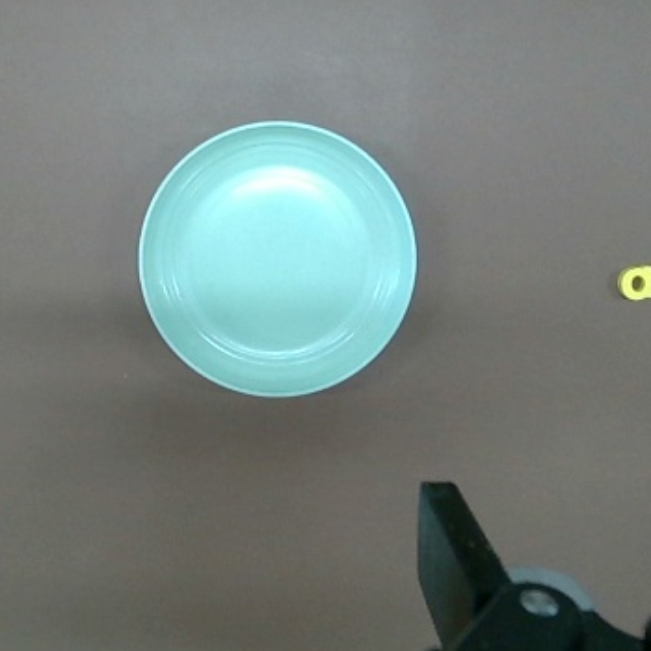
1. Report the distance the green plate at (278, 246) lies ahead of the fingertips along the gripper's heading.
37.1 centimeters.
